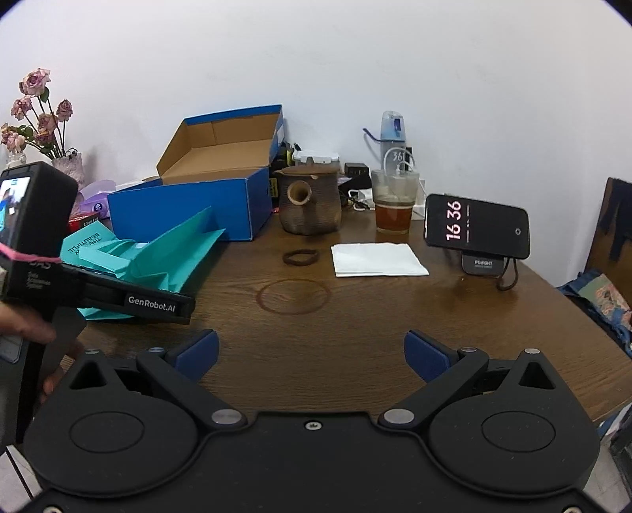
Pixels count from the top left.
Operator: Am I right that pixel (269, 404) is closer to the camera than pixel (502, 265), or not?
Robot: Yes
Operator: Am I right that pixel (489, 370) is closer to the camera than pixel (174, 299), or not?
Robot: Yes
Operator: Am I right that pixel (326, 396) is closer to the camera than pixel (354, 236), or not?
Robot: Yes
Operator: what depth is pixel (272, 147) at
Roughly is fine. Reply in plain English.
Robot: 617mm or so.
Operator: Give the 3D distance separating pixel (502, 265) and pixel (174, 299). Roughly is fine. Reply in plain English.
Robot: I'd say 367mm.
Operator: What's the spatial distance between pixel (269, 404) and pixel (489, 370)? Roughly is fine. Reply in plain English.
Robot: My estimate is 140mm.
